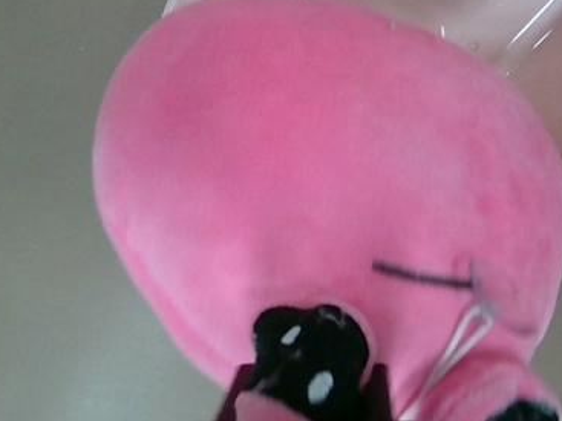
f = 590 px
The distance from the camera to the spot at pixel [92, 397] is 86.5 centimetres.
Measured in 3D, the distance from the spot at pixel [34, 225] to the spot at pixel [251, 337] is 49.7 centimetres.
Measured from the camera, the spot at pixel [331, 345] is 14.5 centimetres away.
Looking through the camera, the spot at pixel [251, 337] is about 16.1 centimetres away.
